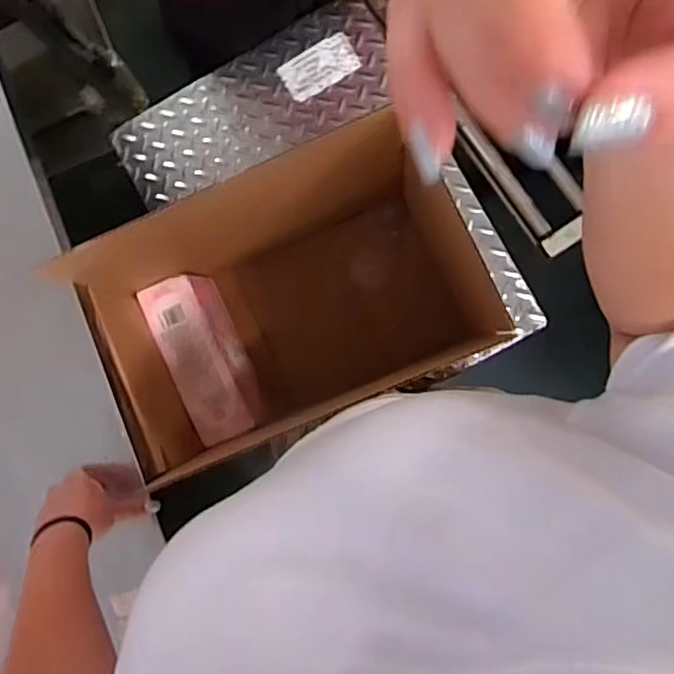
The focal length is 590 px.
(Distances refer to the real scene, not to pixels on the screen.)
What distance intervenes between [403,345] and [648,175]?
734mm

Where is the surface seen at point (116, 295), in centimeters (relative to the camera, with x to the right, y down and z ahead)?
(-30.0, -5.6, 80.2)

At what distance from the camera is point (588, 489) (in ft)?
0.830

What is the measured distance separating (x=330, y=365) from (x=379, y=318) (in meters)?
0.113

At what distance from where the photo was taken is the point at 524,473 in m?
0.276

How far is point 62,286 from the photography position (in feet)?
2.310

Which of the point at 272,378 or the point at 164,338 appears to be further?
the point at 272,378

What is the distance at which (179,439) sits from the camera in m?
0.836

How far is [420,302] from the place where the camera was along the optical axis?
955 millimetres

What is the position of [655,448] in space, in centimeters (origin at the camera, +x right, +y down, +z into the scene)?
(14.1, 4.9, 26.0)

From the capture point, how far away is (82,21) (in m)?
1.533

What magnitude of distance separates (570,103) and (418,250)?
33.09 inches

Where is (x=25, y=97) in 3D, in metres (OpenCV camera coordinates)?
(-0.683, -0.525, 1.291)

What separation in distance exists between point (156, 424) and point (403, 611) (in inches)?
23.75

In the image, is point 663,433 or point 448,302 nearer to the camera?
point 663,433

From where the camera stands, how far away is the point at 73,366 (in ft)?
2.403

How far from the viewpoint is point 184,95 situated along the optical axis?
1032 mm

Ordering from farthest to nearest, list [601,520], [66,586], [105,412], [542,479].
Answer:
1. [105,412]
2. [66,586]
3. [542,479]
4. [601,520]

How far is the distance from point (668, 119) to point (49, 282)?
0.703 metres

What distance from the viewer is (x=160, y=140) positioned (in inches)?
40.74

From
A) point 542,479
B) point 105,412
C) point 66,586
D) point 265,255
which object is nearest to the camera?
point 542,479

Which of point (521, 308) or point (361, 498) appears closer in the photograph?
point (361, 498)

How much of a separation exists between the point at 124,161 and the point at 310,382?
50.3cm
